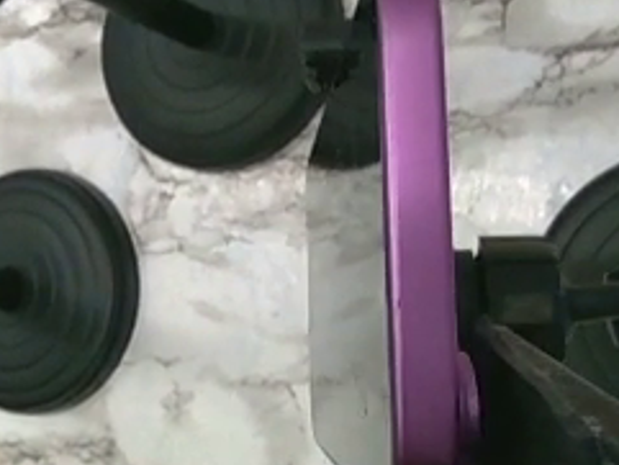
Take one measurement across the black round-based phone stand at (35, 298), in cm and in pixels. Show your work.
Real size ≈ 10.7 cm
Endpoints: (27, 412), (45, 174)
Size in the image = √((45 - 27)² + (412 - 174)²) = 239 px
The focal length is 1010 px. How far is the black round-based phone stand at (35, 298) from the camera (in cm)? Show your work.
Distance from the camera = focal length · real size / size in the image = 1010 · 10.7 / 239 = 45.2 cm
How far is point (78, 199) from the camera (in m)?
0.45
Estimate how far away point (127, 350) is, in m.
0.44
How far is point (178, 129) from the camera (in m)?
0.42
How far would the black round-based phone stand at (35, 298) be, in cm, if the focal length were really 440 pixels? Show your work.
Distance from the camera = focal length · real size / size in the image = 440 · 10.7 / 239 = 19.7 cm
